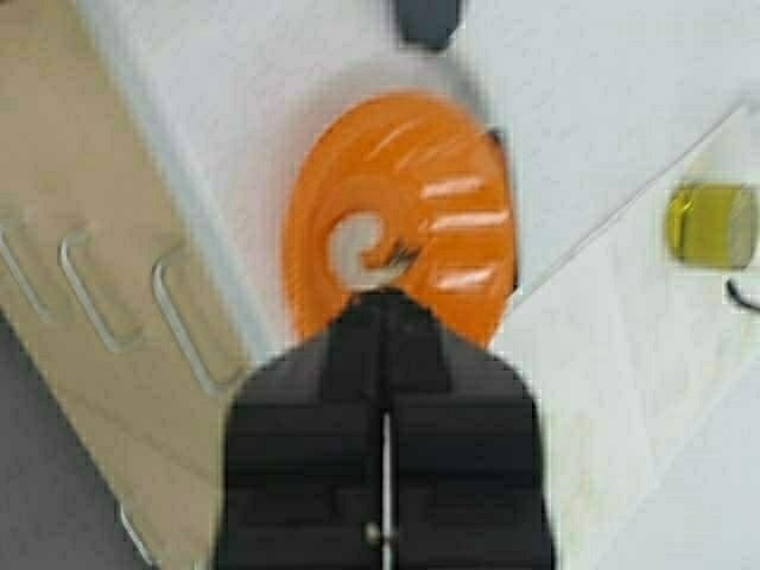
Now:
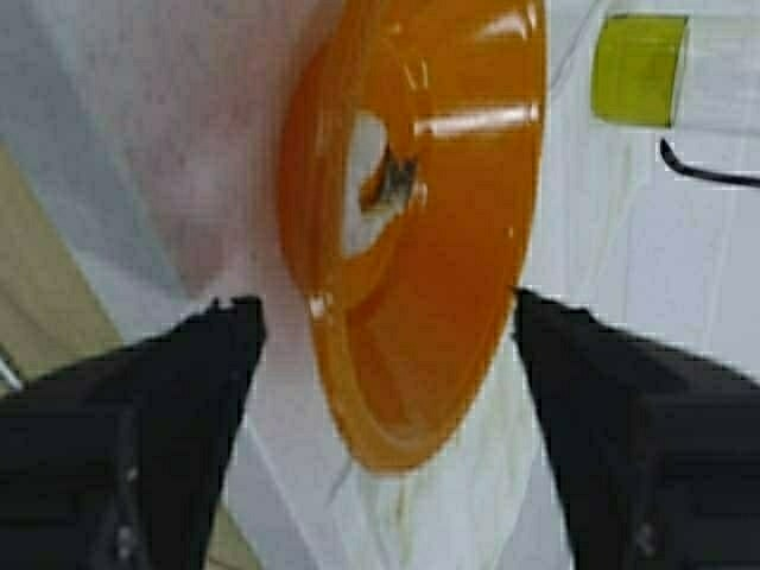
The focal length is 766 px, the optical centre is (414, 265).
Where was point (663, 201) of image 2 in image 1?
out of view
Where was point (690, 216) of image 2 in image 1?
out of view
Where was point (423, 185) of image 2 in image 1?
[419, 259]
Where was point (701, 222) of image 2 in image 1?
out of view
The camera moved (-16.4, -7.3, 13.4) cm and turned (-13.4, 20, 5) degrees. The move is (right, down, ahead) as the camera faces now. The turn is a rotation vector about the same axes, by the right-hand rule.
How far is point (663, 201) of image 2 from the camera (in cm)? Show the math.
Match in image 1: out of view, so can't triangulate
Depth by eye ≈ 86.8 cm
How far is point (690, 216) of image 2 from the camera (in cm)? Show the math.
Match in image 1: out of view, so can't triangulate
Depth by eye ≈ 86.8 cm
